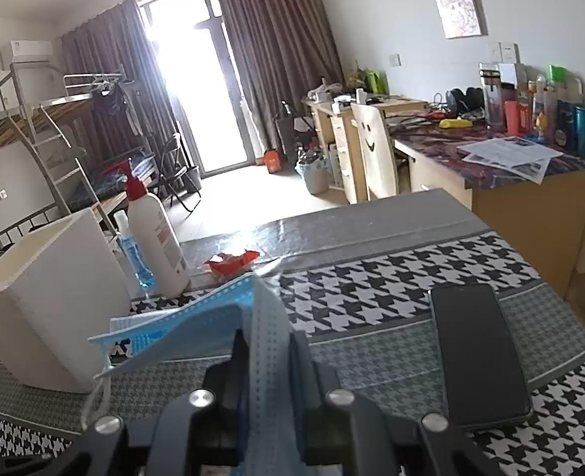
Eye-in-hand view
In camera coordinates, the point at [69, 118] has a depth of 2624 millimeters.
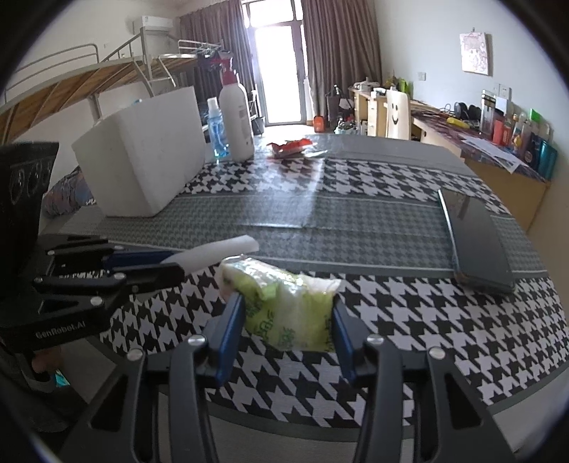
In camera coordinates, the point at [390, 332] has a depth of 123 millimeters.
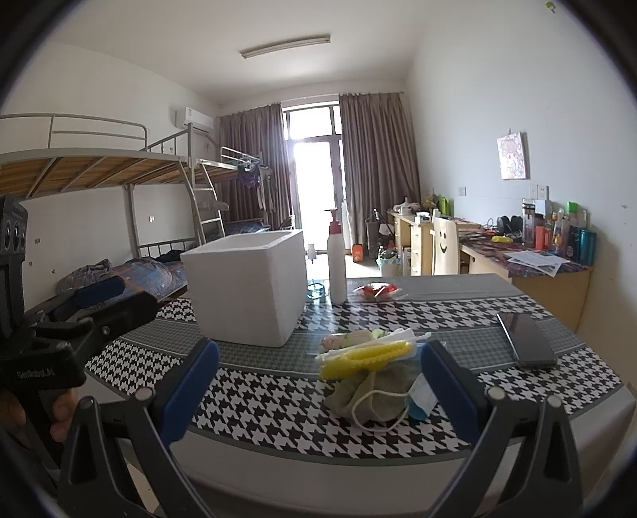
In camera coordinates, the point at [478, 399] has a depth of 61 millimeters.
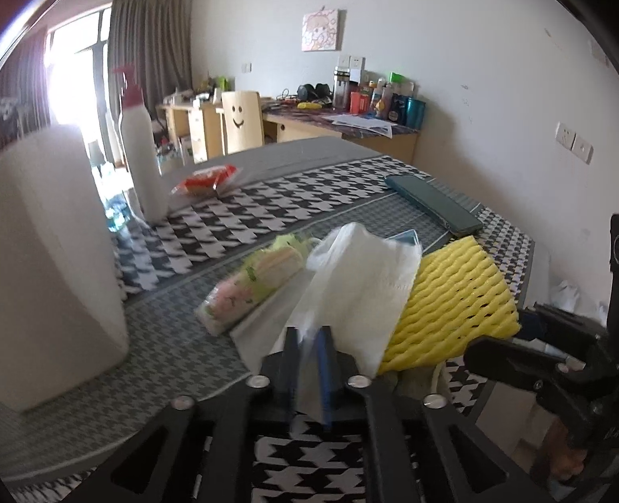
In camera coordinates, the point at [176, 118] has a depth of 1873 millimeters.
